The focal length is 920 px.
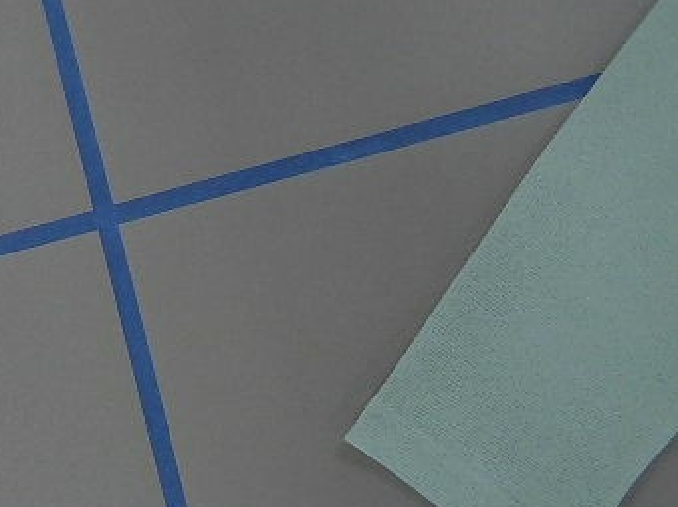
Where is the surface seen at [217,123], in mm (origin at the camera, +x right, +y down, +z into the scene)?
(-59, -62, 441)

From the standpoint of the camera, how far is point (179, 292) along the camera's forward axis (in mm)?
434

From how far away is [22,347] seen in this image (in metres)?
0.424

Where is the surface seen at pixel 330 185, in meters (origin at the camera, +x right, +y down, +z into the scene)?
(-0.004, -0.033, 0.444)

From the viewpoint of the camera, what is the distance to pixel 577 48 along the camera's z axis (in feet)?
1.496

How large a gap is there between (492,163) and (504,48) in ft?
0.186

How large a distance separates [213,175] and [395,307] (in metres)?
0.108

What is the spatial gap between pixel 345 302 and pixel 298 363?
37 mm

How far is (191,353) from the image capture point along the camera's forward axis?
43.1cm

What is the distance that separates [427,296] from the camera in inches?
17.38

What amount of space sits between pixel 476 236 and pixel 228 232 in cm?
11.9

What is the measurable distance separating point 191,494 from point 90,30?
0.743 ft

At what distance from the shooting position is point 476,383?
436 millimetres

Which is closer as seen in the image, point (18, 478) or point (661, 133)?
point (18, 478)

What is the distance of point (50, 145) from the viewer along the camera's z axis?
0.434 metres

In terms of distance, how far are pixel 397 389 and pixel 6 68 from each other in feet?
0.794

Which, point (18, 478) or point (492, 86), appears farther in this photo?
point (492, 86)

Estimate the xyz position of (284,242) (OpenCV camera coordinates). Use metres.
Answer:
(-0.026, -0.005, 0.440)

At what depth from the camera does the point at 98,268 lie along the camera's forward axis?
431mm

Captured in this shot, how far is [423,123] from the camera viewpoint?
0.448 m
